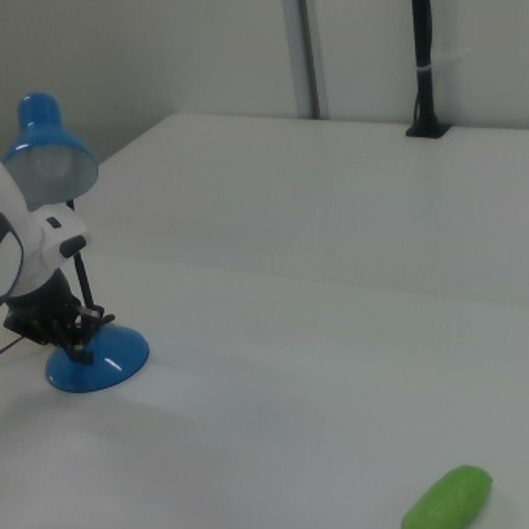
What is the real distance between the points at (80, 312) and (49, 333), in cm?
5.5
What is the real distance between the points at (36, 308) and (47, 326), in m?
0.072
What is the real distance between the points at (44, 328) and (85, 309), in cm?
5.8
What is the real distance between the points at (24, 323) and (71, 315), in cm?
7.8
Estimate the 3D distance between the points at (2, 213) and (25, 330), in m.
0.238
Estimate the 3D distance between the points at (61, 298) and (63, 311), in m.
0.027
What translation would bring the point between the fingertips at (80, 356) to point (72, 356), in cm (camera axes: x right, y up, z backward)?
-0.6, 0.1, 1.8
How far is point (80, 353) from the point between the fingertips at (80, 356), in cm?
2.0
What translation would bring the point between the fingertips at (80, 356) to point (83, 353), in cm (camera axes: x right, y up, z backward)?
0.9, 0.5, 2.0
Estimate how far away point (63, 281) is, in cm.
112.2
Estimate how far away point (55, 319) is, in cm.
114.6
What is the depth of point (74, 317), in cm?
115.0
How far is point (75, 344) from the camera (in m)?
1.199
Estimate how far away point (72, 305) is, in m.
1.144
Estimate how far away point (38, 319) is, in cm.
111.5
